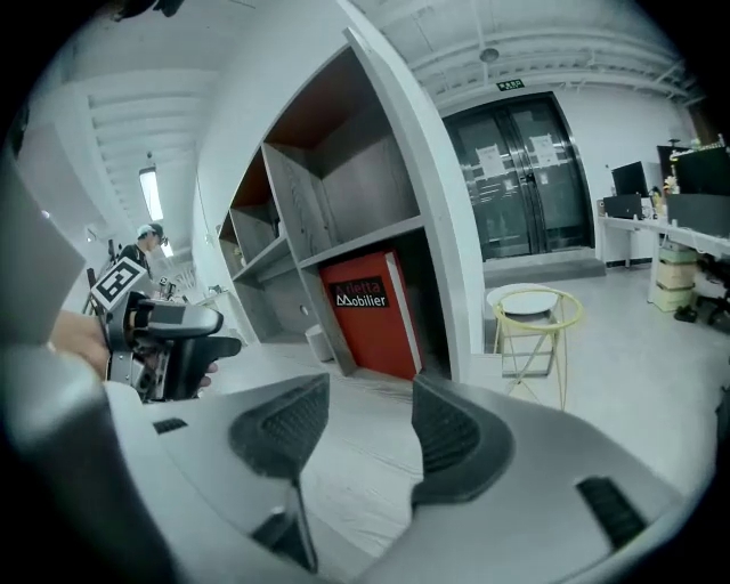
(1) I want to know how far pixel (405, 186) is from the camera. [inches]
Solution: 11.0 in
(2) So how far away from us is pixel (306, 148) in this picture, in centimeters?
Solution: 33.5 cm
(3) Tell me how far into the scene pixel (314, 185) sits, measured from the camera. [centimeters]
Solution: 36.4 cm
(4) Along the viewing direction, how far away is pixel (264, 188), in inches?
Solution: 17.3 in
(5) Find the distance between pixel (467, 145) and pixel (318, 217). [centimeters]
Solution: 311.3 cm
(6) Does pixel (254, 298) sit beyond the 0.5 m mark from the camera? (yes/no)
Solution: Yes
